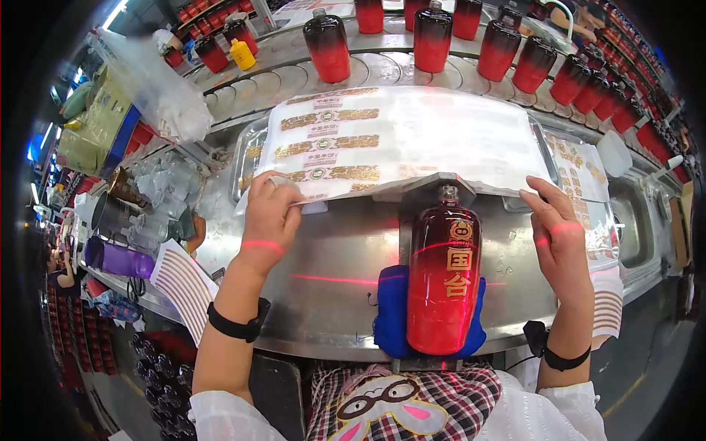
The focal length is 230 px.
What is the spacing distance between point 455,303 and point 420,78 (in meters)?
0.488

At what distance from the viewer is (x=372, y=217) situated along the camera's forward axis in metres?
0.415

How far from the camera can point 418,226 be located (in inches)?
9.74

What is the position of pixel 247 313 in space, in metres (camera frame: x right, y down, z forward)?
(-0.150, 0.105, 0.251)

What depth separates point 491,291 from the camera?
324 mm

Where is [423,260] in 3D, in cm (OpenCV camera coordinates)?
(6.4, 3.1, 24.0)

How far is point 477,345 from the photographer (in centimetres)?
27.2

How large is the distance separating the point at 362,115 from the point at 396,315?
338mm

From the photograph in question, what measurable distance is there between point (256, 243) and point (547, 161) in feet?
1.691

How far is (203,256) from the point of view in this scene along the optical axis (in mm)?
399

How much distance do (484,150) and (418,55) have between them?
0.296 meters

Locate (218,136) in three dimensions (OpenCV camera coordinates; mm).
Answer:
(-406, -267, 493)

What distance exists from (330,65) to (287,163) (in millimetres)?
260

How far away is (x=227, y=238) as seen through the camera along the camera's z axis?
1.319 feet

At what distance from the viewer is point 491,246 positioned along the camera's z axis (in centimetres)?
34.3

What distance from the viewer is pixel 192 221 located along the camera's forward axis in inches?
16.22

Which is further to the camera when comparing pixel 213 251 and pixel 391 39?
pixel 391 39

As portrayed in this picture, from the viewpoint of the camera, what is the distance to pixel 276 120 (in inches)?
15.57

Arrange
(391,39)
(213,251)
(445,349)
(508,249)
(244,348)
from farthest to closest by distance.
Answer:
(391,39) → (213,251) → (508,249) → (244,348) → (445,349)

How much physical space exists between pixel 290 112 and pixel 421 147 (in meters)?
0.269

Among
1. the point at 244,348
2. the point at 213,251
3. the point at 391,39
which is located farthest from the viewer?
the point at 391,39

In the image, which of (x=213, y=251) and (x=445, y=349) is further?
(x=213, y=251)

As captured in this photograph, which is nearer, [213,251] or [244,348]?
[244,348]
